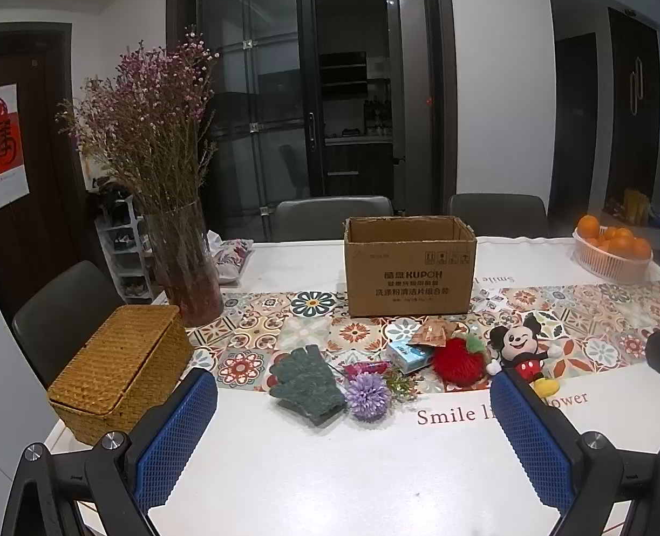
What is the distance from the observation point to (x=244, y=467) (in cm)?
35.1

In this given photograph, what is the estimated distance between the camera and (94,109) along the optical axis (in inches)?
16.63

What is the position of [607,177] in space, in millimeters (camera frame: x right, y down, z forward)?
(2423, -835, 2088)

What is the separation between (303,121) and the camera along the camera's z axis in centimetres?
168.7

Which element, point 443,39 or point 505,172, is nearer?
point 443,39

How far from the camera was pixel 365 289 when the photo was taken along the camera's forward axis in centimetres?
58.8

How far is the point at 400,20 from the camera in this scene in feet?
4.814

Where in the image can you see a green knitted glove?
[307, 386]

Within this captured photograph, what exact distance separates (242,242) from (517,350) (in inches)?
28.88

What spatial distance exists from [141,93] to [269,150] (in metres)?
1.421

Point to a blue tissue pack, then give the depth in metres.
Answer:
(410,357), 0.461 metres

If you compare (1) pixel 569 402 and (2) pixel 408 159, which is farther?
(2) pixel 408 159

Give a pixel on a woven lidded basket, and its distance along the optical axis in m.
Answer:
[119, 373], 0.381 m

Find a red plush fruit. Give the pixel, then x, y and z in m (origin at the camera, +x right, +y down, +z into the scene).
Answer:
(459,361), at (0.180, 0.130, 0.427)

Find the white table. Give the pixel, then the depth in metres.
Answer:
(358,492), 0.312 metres

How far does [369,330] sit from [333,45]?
3.644 m

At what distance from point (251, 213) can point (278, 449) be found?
175.0cm

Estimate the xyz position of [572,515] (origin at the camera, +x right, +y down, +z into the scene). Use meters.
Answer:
(0.050, 0.053, 0.041)

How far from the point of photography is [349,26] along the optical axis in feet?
9.806

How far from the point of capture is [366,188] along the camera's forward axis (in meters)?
3.603

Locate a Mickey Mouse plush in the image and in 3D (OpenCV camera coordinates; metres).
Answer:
[524, 354], at (0.290, 0.129, 0.424)

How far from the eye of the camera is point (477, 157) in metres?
1.545

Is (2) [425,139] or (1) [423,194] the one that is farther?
(1) [423,194]
